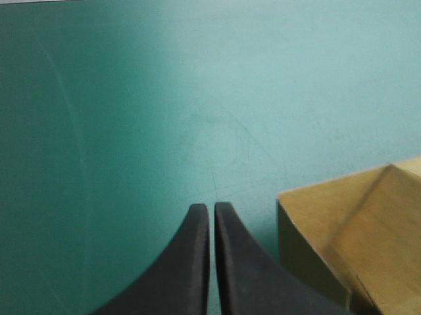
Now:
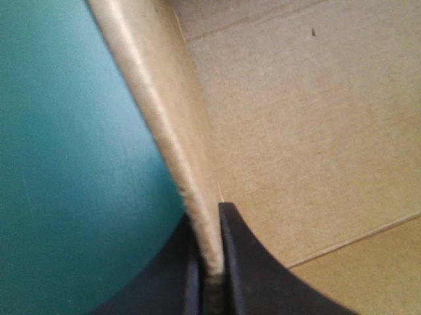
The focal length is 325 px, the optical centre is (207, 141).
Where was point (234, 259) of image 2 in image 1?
on the gripper
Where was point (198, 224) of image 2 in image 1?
moved
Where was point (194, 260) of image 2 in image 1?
on the gripper
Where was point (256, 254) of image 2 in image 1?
on the gripper
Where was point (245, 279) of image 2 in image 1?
on the gripper
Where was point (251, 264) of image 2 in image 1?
on the gripper
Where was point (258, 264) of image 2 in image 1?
on the gripper
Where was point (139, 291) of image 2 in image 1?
on the gripper
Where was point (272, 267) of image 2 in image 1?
on the gripper
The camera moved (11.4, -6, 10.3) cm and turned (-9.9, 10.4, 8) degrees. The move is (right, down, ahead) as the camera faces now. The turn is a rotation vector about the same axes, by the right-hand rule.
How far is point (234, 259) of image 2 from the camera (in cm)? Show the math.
Match in image 1: it moves with the camera, so can't triangulate
Depth by eye ≈ 7.9 cm
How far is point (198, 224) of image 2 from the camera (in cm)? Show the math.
Match in image 1: it moved, so can't triangulate
Depth by eye ≈ 8.7 cm
